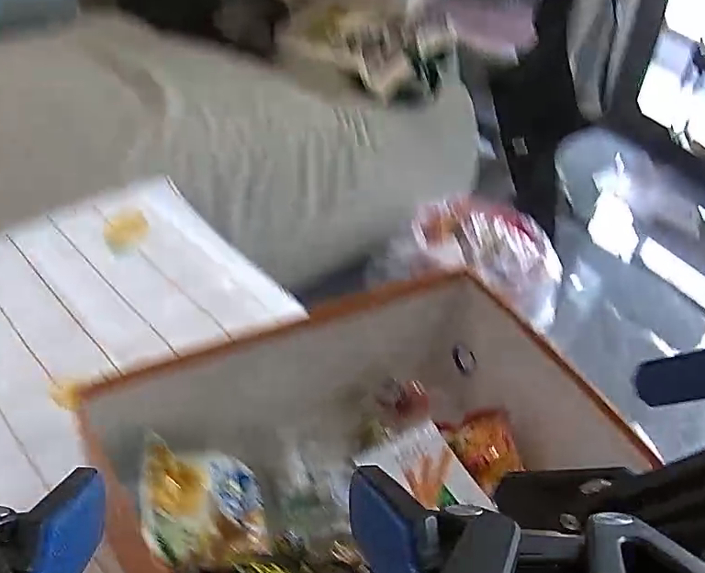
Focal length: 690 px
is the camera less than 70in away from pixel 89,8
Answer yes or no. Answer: Yes
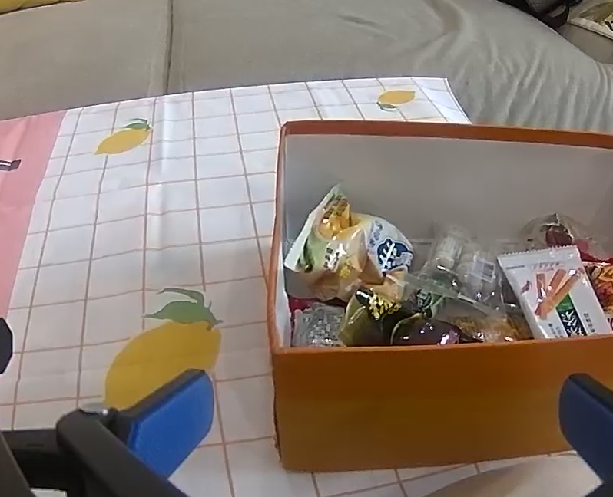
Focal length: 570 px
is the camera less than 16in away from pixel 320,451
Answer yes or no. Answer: Yes
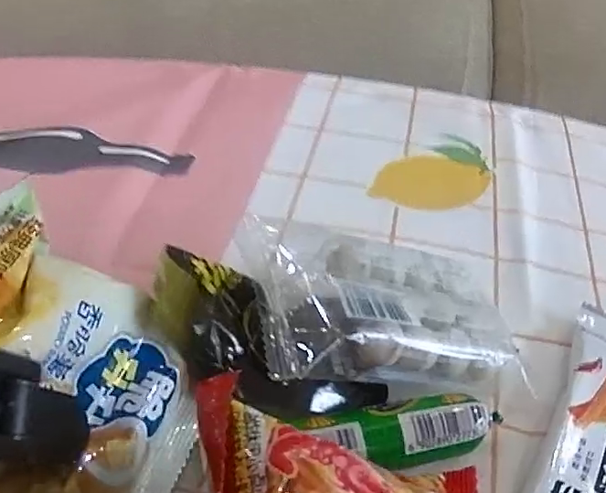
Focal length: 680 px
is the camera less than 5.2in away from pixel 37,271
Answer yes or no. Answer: No
